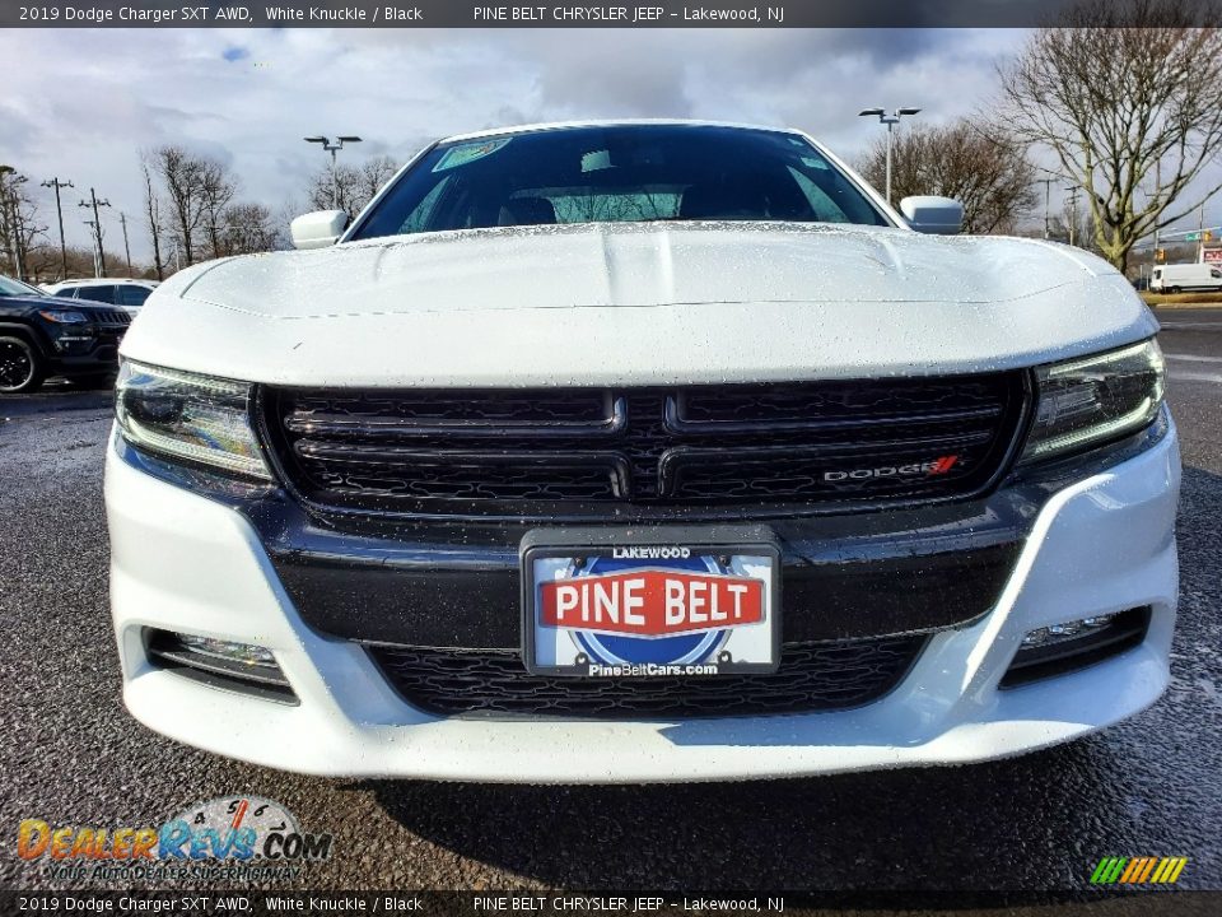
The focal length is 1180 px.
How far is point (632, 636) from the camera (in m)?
1.748
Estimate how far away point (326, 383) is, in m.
1.772
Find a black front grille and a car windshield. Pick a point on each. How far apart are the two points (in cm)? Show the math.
Black front grille: pixel (647, 445), depth ≈ 179.1 cm
Car windshield: pixel (619, 178), depth ≈ 320.1 cm
Difference across the image ≈ 74.1 cm
Depth difference = 320.1 - 179.1 = 141.0 cm
Distance = sqrt(difference across the image^2 + depth difference^2) = sqrt(74.1^2 + 141.0^2) = 159.3 cm
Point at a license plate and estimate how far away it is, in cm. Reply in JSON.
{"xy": [652, 601], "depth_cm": 173.7}
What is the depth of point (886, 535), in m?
1.790
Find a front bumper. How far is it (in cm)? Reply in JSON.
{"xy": [404, 740], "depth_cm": 180.7}
